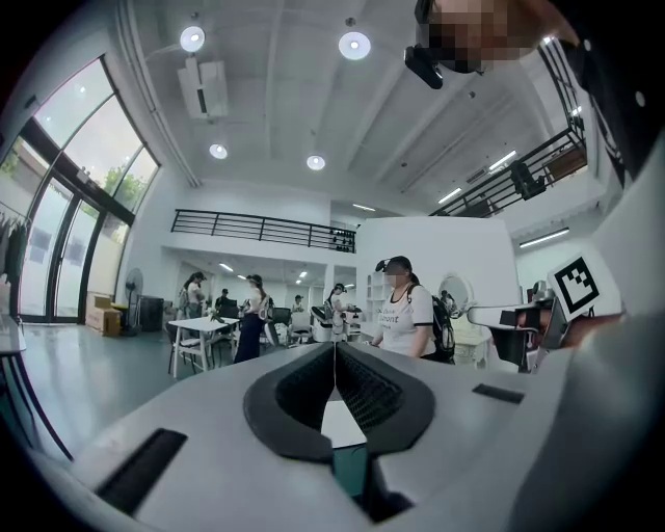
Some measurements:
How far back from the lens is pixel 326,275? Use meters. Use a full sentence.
Pixel 326,275 has a depth from the camera of 4.812 m.
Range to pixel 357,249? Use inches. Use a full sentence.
The estimated depth of pixel 357,249 from the camera is 203.5 in.
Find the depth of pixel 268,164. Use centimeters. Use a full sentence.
The distance between the lens and pixel 268,164 is 498.3 cm.
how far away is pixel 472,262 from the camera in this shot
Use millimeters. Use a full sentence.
Measured from the camera, pixel 472,262 is 1661 mm away.
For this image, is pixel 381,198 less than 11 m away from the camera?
yes
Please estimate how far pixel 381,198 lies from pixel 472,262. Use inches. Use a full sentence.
Pixel 472,262 lies at a distance from pixel 381,198 of about 208.4 in.
